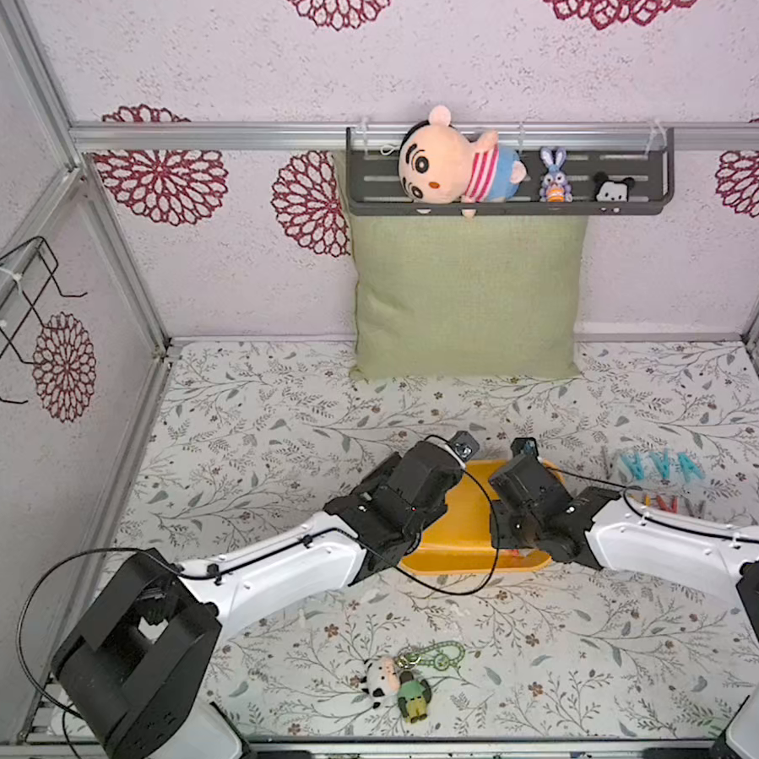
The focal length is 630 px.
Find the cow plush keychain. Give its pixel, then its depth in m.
(379, 680), 0.815 m
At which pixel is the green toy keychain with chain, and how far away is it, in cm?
(414, 693), 80.8 cm
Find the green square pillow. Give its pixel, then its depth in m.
(442, 295), 1.031 m
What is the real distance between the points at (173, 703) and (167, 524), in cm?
57.5
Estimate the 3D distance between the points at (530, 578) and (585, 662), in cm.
13.4
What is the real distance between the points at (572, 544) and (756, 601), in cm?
20.8
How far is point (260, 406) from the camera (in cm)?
113.9
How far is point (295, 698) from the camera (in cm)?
82.2
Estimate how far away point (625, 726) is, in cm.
80.1
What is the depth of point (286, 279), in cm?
118.7
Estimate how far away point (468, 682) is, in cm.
83.7
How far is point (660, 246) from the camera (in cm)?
114.5
